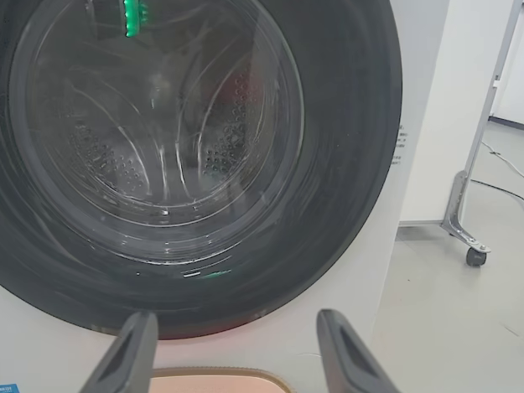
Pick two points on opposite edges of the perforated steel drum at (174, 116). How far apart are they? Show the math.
True span: about 29.2 cm
Endpoints: (20, 41), (290, 172)
Apparent span = sqrt((290 - 20)^2 + (172 - 41)^2) = 300 px
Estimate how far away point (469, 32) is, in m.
0.97
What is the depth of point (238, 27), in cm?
39.0
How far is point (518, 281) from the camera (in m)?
1.05
